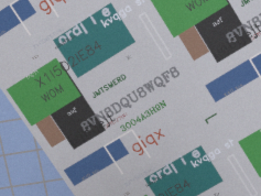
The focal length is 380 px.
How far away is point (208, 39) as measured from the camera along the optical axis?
24.0 centimetres

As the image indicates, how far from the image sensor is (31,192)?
26.8 cm

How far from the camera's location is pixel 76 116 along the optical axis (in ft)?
0.833

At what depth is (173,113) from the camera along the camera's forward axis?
252mm

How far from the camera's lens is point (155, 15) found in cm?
23.7

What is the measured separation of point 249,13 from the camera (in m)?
0.236

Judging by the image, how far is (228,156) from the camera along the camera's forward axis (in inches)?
10.18
